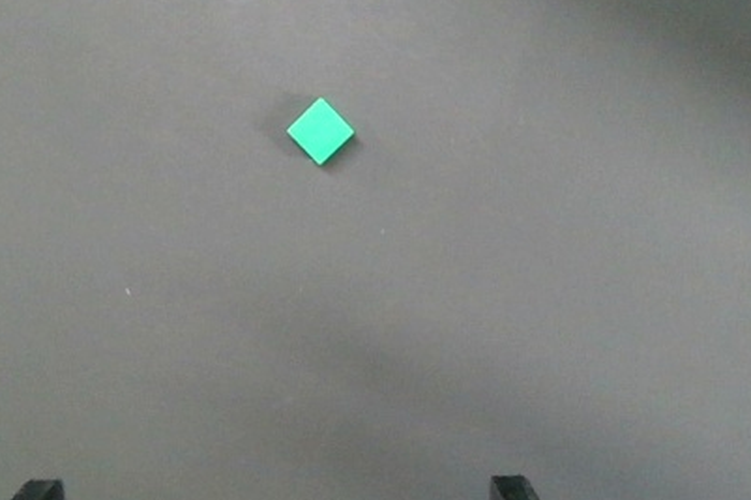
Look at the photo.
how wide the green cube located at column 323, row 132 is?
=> 0.04 m
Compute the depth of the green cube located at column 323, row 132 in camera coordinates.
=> 0.53 m
